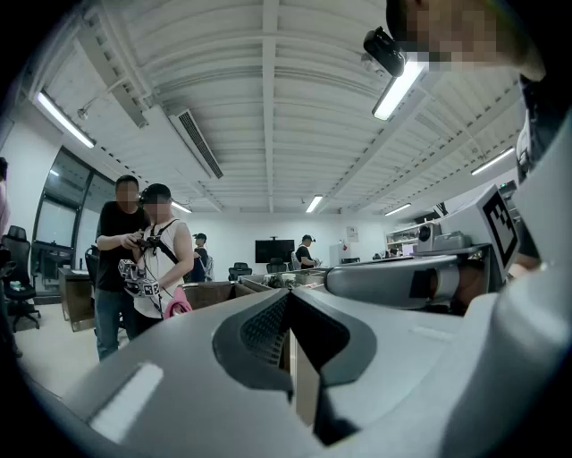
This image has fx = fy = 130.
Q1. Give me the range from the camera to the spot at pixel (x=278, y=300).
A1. About 3.6 inches.

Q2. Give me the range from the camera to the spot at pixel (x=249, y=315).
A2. About 2.6 inches.

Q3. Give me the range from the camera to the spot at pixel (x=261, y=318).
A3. About 2.9 inches.

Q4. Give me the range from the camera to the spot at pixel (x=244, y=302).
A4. About 3.2 inches.

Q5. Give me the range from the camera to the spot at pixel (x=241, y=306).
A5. About 2.9 inches.

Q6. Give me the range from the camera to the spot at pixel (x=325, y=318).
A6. About 2.7 inches.

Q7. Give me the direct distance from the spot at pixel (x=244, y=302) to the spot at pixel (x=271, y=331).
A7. About 1.2 inches.

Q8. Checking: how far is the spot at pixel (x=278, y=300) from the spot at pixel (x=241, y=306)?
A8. About 1.1 inches.

